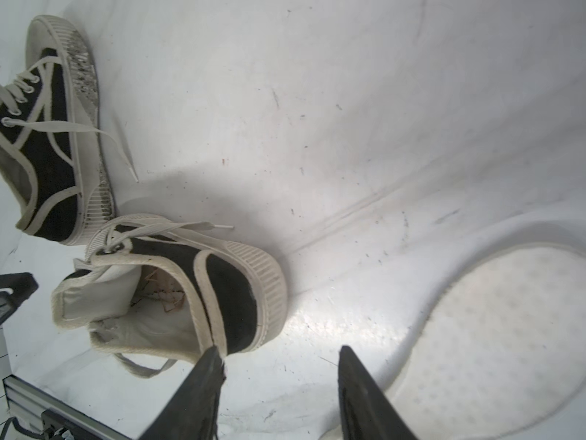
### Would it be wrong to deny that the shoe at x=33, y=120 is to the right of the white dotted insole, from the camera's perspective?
No.

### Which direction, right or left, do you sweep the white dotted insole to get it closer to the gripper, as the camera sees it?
Left.

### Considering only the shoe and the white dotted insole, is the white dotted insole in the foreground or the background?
The foreground.

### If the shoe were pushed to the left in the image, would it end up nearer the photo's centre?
No.

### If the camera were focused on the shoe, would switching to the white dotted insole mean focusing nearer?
Yes.

